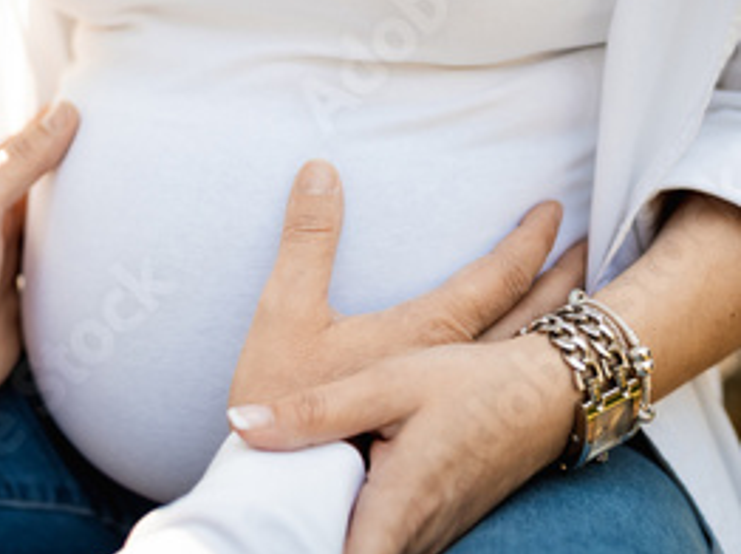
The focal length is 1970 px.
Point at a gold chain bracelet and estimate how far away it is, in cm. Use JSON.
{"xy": [601, 377], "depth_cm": 80.2}
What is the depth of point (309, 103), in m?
0.889
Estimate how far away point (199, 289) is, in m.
0.892
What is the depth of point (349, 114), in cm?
88.4
